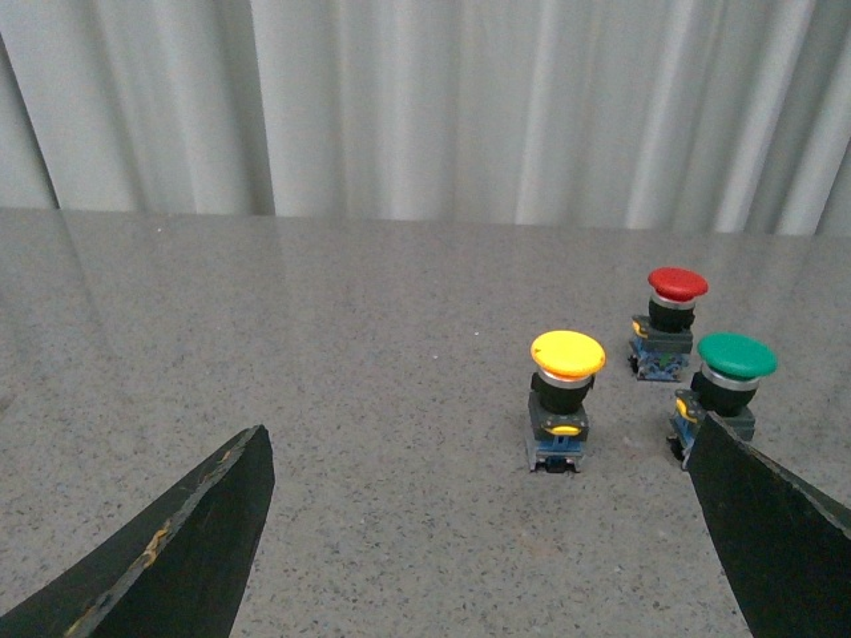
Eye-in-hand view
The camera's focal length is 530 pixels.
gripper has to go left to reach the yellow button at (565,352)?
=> No
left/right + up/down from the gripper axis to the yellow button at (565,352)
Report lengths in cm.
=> right by 6.5 / down by 8.1
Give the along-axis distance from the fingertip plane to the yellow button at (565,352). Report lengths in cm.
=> 15.5
